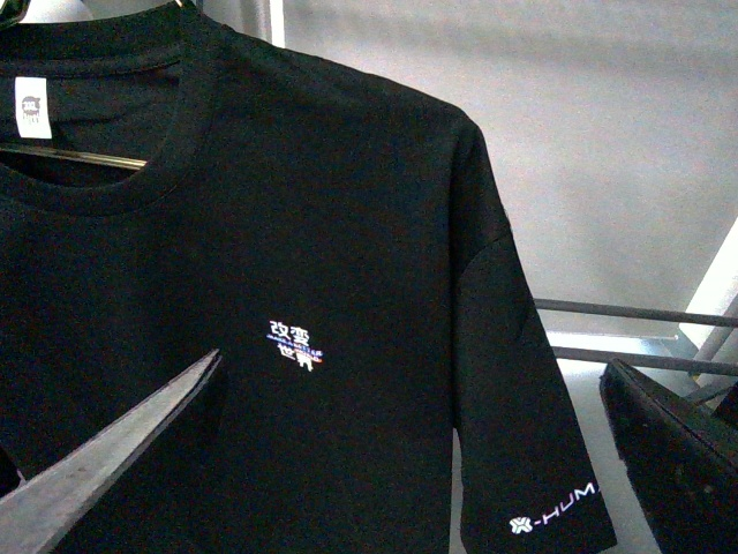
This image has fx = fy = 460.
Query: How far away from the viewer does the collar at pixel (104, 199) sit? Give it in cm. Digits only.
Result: 26.6
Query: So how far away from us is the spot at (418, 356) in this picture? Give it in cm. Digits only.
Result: 31.2
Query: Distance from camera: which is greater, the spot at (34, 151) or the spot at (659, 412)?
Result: spot at (34, 151)
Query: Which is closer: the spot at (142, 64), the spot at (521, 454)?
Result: spot at (142, 64)
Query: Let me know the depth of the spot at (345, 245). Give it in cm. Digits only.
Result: 28.1
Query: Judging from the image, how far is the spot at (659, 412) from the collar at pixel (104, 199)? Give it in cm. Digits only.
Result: 28.5
